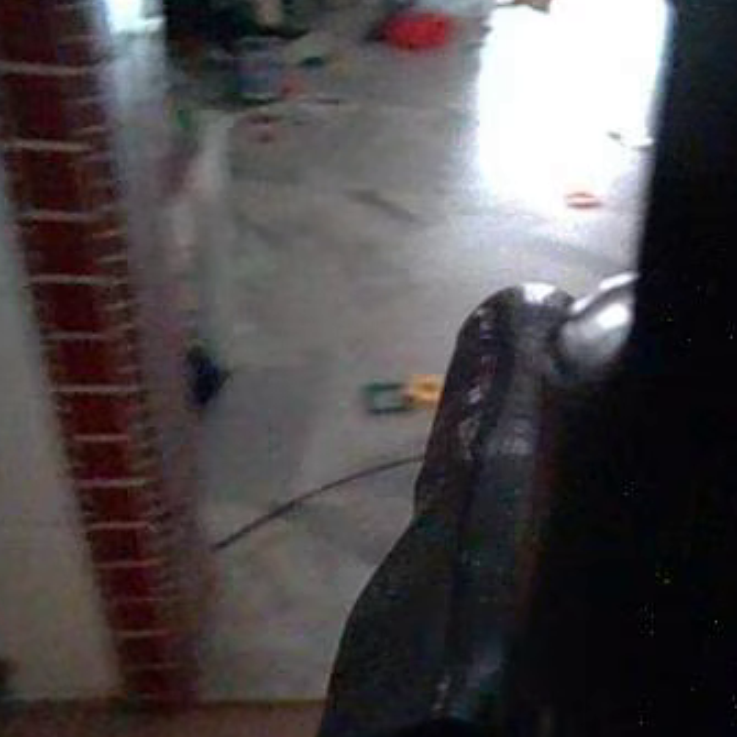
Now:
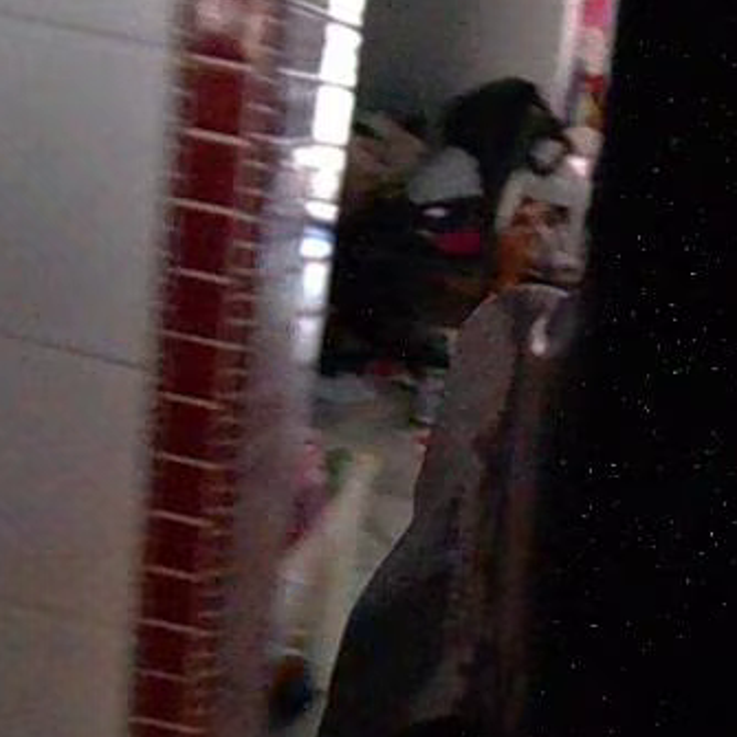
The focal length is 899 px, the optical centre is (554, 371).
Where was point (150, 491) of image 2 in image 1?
[13, 121]
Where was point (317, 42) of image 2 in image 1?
out of view
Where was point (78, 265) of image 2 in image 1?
out of view
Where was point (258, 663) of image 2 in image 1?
[181, 324]
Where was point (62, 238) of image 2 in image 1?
out of view
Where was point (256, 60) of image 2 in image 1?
out of view
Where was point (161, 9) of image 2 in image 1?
out of view
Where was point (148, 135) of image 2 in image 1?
out of view
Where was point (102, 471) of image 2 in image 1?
out of view
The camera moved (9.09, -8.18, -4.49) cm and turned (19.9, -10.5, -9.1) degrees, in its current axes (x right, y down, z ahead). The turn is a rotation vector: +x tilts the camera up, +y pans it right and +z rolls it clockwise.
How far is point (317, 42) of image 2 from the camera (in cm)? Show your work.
In image 1: out of view, so can't triangulate
Depth ≈ 67.7 cm
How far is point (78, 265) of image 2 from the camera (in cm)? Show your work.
In image 1: out of view, so can't triangulate
Depth ≈ 62.6 cm
